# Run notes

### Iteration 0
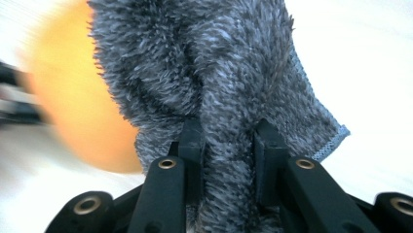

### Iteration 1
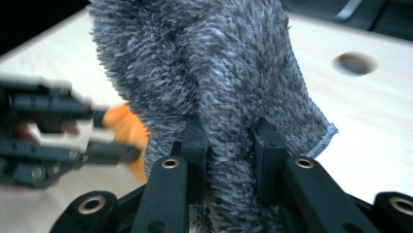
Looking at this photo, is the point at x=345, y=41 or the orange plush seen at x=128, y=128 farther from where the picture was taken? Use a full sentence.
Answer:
In this photo, of the point at x=345, y=41 and the orange plush seen at x=128, y=128, the more distant one is the point at x=345, y=41.
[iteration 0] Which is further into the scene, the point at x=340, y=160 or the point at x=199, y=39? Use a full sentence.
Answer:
Checking the point at x=340, y=160 against the point at x=199, y=39, the farther from the camera turns out to be the point at x=340, y=160.
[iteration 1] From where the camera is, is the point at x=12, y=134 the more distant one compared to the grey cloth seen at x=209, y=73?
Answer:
Yes.
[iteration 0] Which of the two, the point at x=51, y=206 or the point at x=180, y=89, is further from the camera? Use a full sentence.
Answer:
Of the two, the point at x=51, y=206 and the point at x=180, y=89, the farther is the point at x=51, y=206.
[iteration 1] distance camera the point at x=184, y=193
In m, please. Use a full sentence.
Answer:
In camera coordinates, the point at x=184, y=193 has a depth of 0.057 m.
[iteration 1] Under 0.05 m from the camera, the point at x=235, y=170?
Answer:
No.
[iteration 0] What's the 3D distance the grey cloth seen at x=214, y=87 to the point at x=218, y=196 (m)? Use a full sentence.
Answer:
The straight-line distance between the grey cloth seen at x=214, y=87 and the point at x=218, y=196 is 0.041 m.
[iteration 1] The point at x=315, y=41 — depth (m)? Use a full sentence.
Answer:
The camera's distance to the point at x=315, y=41 comes out to 0.357 m.
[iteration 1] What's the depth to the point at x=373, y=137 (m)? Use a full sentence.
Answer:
The point at x=373, y=137 has a depth from the camera of 0.246 m.
